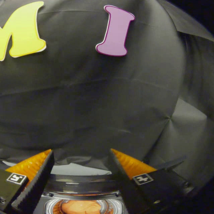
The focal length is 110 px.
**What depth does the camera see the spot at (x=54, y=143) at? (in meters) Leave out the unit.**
0.598

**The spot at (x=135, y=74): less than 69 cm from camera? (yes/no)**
Yes

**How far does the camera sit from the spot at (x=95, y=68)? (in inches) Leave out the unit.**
15.8

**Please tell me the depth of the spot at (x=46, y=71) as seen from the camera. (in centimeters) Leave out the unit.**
34.1

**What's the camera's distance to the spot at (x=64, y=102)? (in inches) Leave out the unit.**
17.8

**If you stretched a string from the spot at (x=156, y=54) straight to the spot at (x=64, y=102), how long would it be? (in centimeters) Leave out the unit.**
47.3

